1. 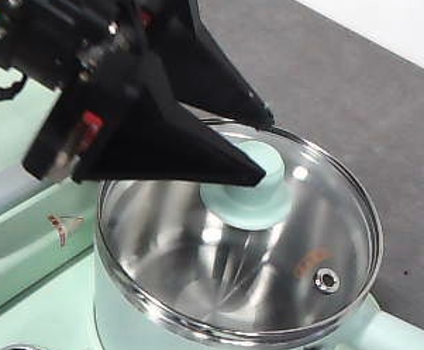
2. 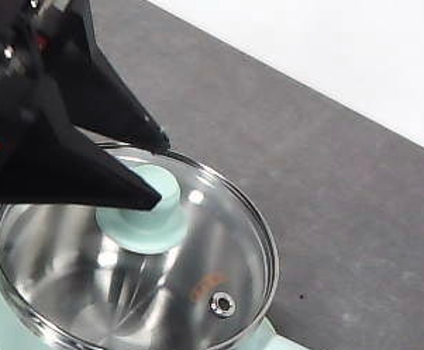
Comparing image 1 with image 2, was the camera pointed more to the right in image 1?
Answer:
no
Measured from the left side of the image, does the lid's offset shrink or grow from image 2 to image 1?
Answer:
grow
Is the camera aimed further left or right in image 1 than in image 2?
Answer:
left
